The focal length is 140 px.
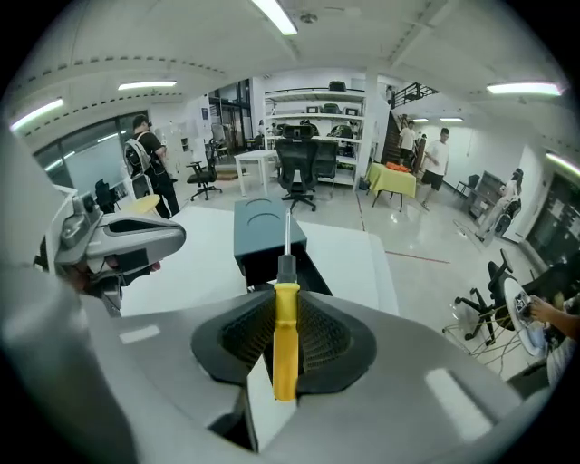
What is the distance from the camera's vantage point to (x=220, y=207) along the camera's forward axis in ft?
7.37

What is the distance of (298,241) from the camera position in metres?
0.27

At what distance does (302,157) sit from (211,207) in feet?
5.87

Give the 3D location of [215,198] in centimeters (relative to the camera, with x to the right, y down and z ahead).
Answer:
(-149.0, -58.2, 253.1)

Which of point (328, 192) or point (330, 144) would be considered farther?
point (328, 192)

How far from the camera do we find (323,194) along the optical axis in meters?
2.52

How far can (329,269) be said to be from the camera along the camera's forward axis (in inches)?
11.77

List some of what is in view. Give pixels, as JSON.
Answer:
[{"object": "yellow-handled screwdriver", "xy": [285, 334]}]

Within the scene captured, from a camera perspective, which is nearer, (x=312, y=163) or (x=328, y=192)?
(x=312, y=163)

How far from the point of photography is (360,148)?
2432mm

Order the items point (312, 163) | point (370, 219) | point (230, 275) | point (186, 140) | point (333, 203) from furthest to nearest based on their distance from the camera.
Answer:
1. point (186, 140)
2. point (333, 203)
3. point (370, 219)
4. point (312, 163)
5. point (230, 275)

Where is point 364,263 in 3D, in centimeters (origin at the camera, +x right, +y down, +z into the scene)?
(18.7, 9.0, 30.6)

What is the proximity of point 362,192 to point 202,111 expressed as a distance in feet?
18.95

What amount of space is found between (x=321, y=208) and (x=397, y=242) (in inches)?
46.54

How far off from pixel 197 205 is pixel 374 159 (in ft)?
17.86

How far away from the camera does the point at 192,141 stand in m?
3.45

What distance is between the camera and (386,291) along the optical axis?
244mm

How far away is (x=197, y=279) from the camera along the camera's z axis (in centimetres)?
27.5
